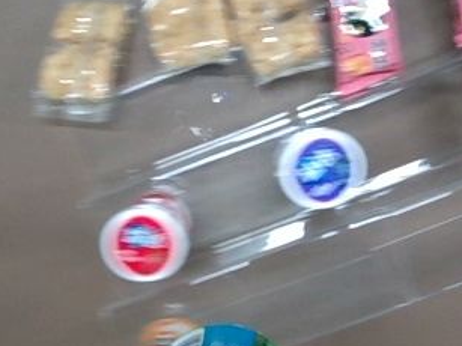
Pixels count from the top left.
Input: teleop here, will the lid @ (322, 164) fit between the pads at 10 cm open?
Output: Yes
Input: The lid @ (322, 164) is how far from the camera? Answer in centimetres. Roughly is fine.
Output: ~40 cm
